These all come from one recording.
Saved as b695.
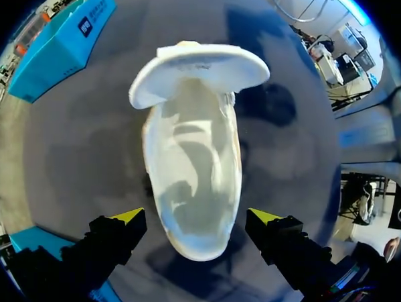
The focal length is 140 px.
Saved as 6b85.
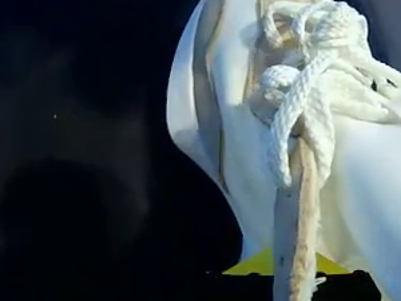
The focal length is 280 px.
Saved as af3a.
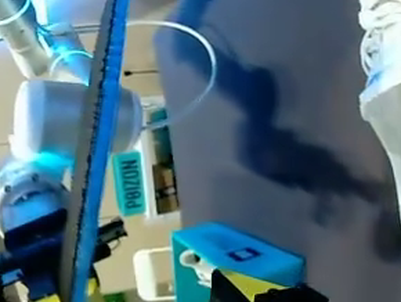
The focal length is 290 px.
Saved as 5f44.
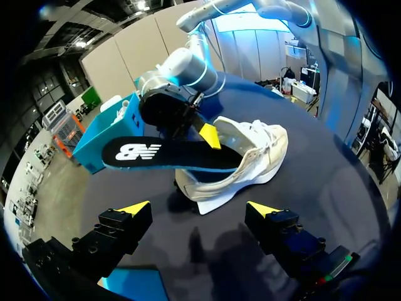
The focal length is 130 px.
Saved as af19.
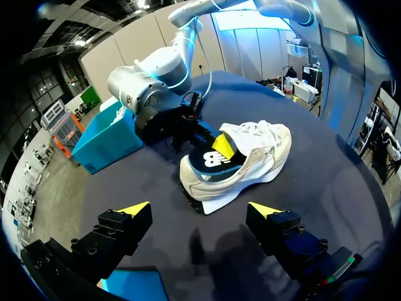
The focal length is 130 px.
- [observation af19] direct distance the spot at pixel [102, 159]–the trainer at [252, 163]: 522 mm.
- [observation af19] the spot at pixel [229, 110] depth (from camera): 495 mm.
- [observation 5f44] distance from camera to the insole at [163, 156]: 152 mm.
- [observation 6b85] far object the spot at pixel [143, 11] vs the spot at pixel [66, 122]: The spot at pixel [143, 11].
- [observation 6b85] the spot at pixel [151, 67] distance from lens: 196 mm.
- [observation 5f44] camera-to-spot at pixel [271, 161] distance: 235 mm.
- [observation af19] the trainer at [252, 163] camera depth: 210 mm.
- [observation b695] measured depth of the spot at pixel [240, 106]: 228 mm.
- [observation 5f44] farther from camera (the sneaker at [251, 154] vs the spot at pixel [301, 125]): The spot at pixel [301, 125].
